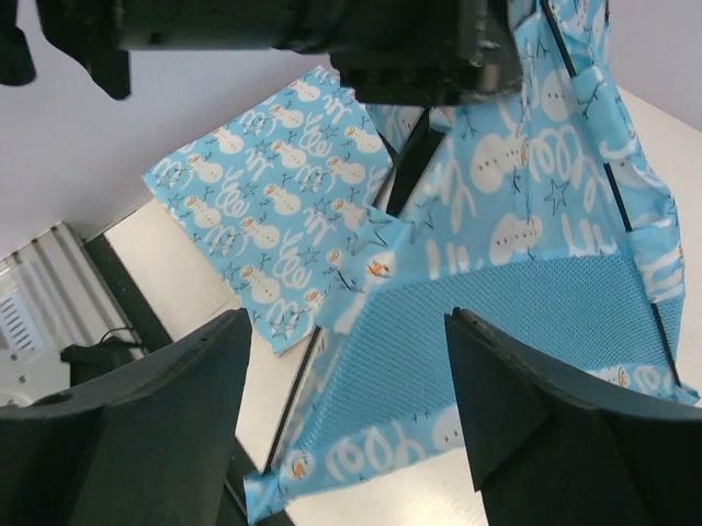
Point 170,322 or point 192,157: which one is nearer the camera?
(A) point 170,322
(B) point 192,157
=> A
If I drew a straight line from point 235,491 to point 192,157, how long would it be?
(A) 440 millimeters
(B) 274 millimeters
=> A
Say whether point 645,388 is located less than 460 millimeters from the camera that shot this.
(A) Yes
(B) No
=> A
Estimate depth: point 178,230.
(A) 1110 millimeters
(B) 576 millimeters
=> B
